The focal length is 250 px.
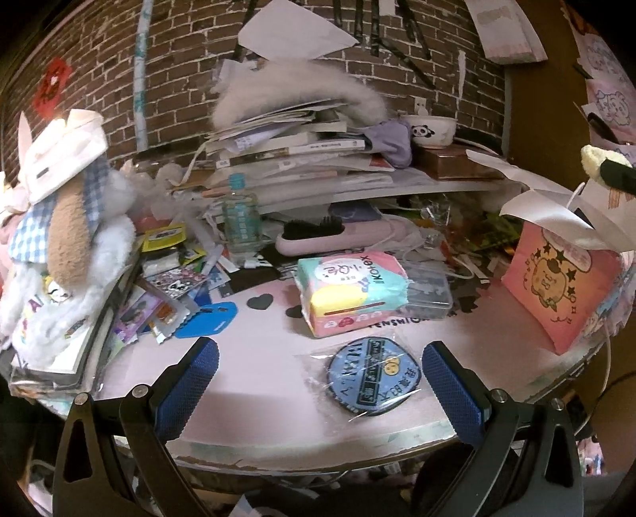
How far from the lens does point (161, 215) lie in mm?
344

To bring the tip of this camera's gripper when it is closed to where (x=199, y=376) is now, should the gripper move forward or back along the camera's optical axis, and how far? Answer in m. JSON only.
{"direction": "back", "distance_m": 0.046}

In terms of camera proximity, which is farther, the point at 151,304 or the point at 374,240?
the point at 374,240

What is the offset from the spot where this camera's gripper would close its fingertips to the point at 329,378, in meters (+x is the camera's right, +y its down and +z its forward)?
(0.009, 0.045, 0.039)

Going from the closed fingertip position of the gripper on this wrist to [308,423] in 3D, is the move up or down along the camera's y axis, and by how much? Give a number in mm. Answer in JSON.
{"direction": "down", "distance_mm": 74}

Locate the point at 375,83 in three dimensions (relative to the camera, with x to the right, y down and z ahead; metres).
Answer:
(0.162, -0.525, 0.520)

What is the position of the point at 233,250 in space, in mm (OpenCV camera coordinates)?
(-122, -30, 341)

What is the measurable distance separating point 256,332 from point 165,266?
0.537 feet

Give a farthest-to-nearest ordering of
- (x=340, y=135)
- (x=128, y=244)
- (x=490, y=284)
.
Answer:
(x=340, y=135)
(x=490, y=284)
(x=128, y=244)

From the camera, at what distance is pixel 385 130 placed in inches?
14.60

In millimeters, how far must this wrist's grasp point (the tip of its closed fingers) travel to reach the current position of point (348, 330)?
101

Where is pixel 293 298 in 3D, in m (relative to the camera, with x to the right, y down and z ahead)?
(-0.026, 0.029, 0.265)

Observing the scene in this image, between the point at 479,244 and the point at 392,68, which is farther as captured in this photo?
the point at 392,68

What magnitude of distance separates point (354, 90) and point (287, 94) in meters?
0.141

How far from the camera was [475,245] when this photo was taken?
1.160 ft

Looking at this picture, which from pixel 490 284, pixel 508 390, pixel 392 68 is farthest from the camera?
pixel 392 68

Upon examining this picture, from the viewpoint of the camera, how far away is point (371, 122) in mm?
419

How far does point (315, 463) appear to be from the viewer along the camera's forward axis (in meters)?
0.126

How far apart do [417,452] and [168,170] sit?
0.577 metres

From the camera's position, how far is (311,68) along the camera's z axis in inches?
15.53

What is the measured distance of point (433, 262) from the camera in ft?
1.051

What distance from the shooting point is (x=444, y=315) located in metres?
0.229

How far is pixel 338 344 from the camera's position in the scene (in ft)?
0.645

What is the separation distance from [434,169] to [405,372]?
34.5cm

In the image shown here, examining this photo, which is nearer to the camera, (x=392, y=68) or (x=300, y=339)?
(x=300, y=339)

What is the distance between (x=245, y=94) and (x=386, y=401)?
0.536 m

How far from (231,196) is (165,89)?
0.559 meters
